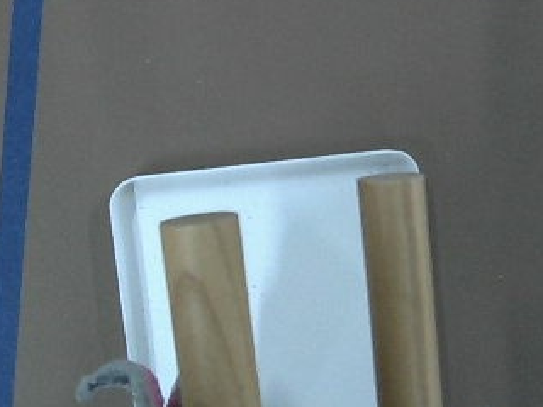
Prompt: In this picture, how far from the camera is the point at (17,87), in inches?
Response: Around 10 in

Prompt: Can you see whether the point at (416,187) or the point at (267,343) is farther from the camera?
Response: The point at (267,343)

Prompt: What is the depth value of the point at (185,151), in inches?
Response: Around 11 in

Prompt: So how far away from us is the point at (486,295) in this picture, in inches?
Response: Around 11 in

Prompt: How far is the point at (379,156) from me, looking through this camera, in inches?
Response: Around 11 in

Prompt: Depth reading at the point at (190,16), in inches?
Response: Around 10 in

